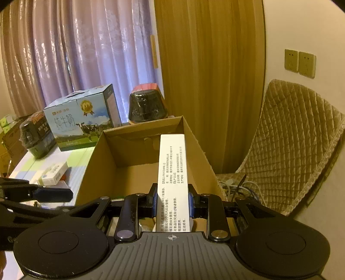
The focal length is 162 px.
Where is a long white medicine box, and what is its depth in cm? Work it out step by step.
Position in the image: (172, 164)
Edges: (157, 182), (188, 182)
Apparent span = 188 - 157 = 31 px
Actual span: about 2.4 cm
Depth = focal length * actual span / apparent span = 162 * 2.4 / 31 = 12.5 cm
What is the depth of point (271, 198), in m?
0.593
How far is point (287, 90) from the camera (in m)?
0.465
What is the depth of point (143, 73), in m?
1.285
